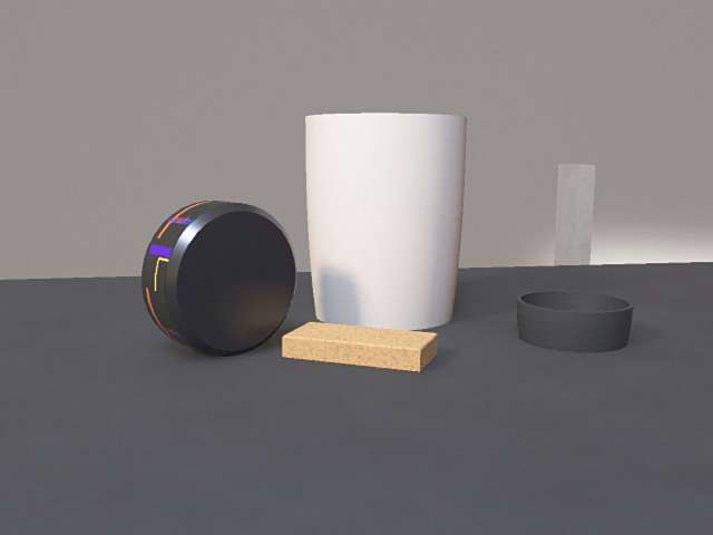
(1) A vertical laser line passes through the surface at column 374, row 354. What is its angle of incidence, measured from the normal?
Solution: 90°
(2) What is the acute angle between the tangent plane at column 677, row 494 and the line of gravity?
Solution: 90°
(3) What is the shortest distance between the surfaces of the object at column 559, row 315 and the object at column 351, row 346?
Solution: 6.1 centimetres
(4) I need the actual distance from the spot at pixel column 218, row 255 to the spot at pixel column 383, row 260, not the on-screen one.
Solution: 11.2 centimetres
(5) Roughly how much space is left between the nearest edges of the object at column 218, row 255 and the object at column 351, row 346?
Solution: 1.0 centimetres
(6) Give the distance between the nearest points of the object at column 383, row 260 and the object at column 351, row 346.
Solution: 3.9 centimetres
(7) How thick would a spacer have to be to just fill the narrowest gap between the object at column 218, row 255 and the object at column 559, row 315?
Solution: 13.5 centimetres
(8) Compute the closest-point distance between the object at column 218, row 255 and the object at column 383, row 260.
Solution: 4.1 centimetres
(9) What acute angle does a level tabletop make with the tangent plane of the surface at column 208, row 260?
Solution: 90°
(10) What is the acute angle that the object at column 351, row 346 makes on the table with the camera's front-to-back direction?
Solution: 70°
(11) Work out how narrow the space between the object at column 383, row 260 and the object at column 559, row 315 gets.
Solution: 4.7 centimetres
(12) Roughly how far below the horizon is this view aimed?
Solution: 9°
